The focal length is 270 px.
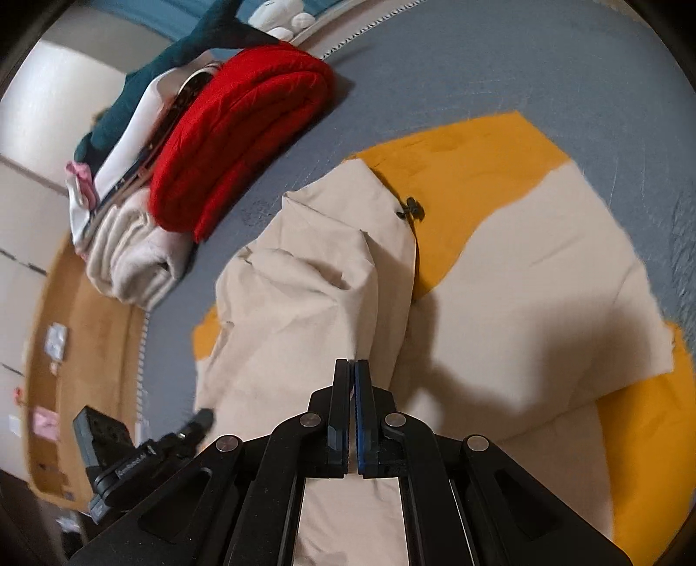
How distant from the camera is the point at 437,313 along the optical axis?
0.193m

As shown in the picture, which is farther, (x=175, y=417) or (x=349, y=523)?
(x=175, y=417)

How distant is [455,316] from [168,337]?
0.827 metres

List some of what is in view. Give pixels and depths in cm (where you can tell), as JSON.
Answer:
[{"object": "black cord toggle", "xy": [411, 211]}, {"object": "blue-grey bed cover", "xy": [479, 57]}, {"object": "folded red garment", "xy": [235, 131], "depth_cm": 44.5}]

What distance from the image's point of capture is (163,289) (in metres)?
0.804

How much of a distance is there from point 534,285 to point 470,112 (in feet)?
0.780

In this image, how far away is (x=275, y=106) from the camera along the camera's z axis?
425 mm

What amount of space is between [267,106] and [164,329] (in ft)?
2.461

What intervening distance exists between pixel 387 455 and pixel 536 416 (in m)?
0.121

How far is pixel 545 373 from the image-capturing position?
0.419ft

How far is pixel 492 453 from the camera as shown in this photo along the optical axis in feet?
0.198

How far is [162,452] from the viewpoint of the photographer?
0.557ft

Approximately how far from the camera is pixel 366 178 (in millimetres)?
272

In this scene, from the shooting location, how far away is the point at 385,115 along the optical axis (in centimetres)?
34.7

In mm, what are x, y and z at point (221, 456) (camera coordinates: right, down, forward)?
(-37, 46, 60)

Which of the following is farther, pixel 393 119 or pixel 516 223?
pixel 393 119

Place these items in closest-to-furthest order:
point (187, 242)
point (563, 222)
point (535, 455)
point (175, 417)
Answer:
point (535, 455), point (563, 222), point (175, 417), point (187, 242)

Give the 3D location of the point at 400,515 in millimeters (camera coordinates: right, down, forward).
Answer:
(37, 162, 145)
